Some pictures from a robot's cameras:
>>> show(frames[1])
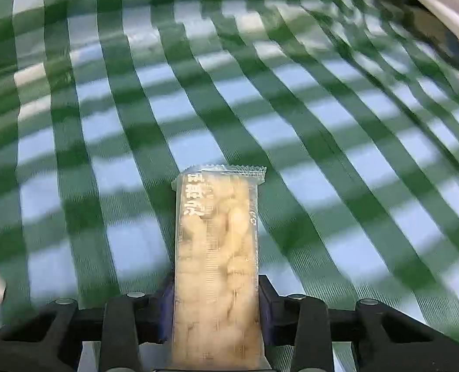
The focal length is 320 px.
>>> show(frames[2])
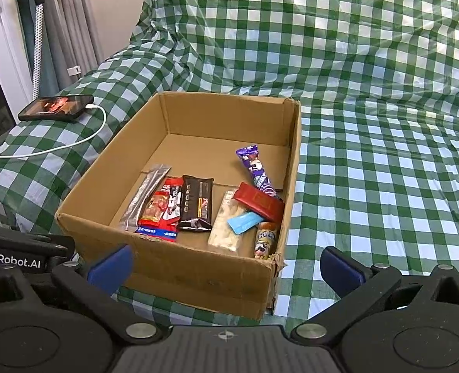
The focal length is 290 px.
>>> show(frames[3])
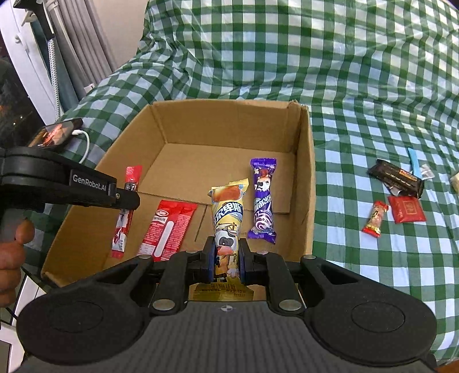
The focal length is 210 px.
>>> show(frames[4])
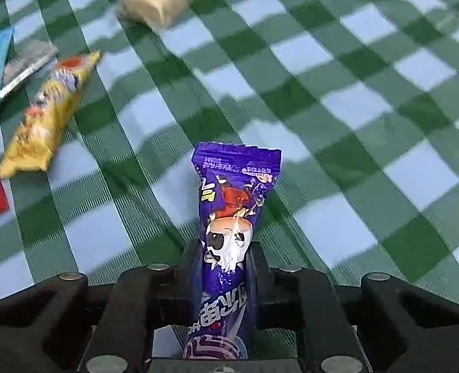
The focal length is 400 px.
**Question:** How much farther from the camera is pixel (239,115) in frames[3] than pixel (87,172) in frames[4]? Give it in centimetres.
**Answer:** 12.0 cm

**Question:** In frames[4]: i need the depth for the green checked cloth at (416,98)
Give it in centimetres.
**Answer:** 22.0 cm

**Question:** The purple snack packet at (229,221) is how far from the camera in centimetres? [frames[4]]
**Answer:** 13.0 cm

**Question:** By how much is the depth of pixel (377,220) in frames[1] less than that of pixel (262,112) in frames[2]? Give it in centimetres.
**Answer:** 34.1 cm

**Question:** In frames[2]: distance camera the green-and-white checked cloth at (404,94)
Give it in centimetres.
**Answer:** 65.3 cm

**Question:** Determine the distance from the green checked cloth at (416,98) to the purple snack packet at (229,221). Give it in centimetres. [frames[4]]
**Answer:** 15.8 cm

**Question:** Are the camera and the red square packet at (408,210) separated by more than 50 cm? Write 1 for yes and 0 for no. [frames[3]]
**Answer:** 0

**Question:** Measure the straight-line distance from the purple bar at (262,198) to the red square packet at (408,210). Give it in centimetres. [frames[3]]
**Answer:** 27.7 cm

